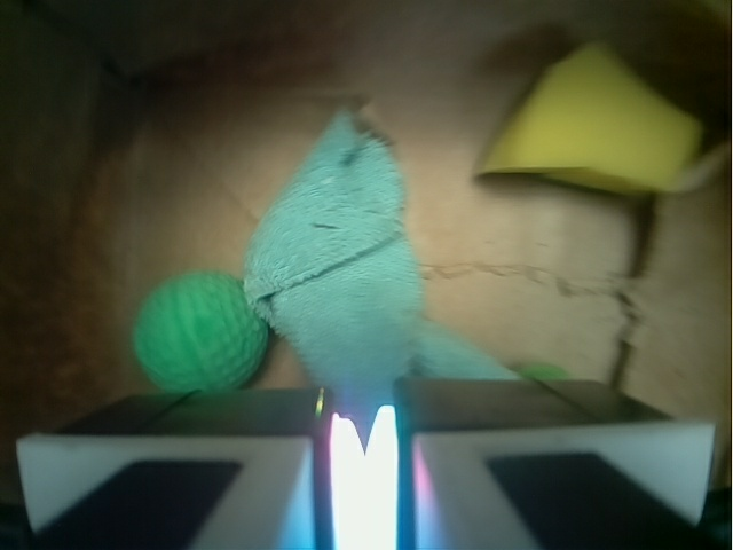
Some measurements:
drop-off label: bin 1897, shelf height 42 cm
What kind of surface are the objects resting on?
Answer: A cracked, brownish surface
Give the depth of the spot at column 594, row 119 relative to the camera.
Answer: 11.1 centimeters
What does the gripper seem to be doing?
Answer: Reaching for or picking up objects
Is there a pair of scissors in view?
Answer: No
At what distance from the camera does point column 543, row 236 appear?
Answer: 14.3 centimeters
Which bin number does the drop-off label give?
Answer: The drop-off label gives bin 1897.
